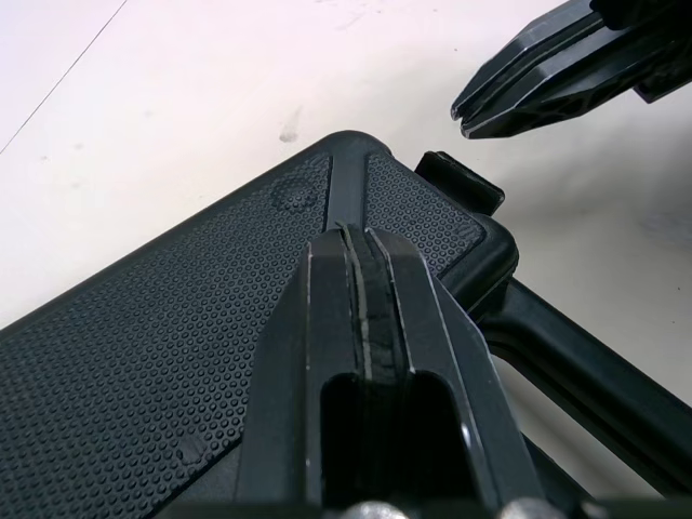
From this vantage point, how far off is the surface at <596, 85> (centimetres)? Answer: 12.3
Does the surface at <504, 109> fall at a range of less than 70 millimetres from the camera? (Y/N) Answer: N.
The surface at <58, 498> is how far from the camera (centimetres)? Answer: 7.6
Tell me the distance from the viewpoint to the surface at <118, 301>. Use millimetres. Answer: 102
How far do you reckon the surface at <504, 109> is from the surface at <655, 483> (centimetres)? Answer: 10.8
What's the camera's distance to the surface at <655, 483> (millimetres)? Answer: 100
